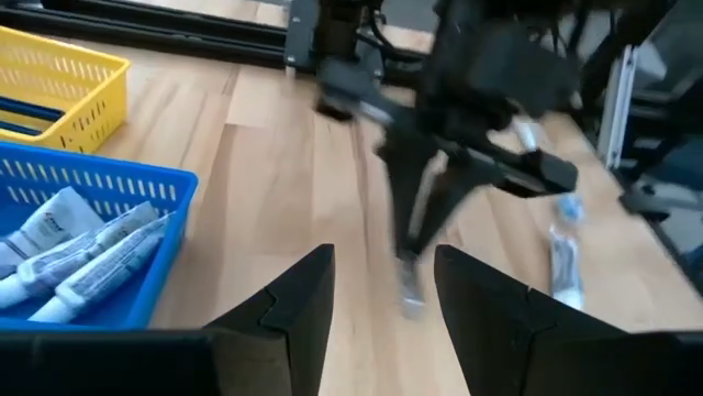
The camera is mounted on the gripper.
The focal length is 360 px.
Is the gripper going to be short of the blue bin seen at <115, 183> even after moving 18 cm in the direction it points? Answer yes or no.
No
Is the gripper going to be short of the white cap seen at <55, 312> even after moving 3.2 cm in the direction it points? Answer yes or no.
Yes
How far vertically does the white cap seen at <55, 312> sit from the gripper's forward line, in the gripper's own frame? Give it in centimeters. Leave out the unit. Positive means up.
-7
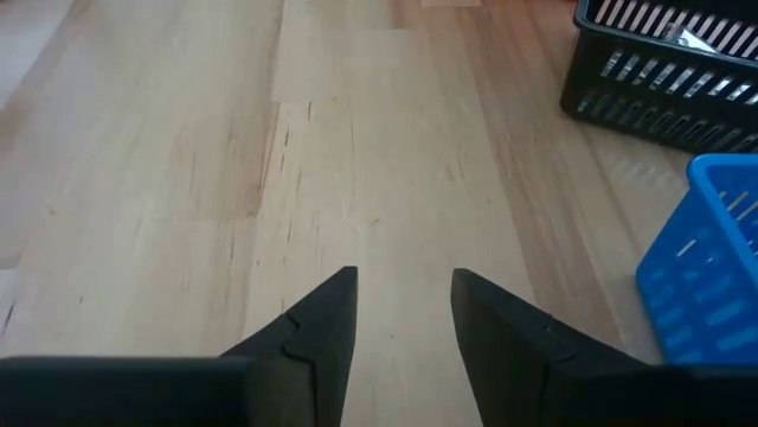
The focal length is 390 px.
Is the gripper going to be short of the black bin seen at <669, 93> even after moving 20 cm in the direction it points? Answer yes or no.
No
How far vertically does the black bin seen at <669, 93> sit from the gripper's forward line, in the gripper's own frame? Give it in centimeters. Leave out the unit. Positive means up.
+5
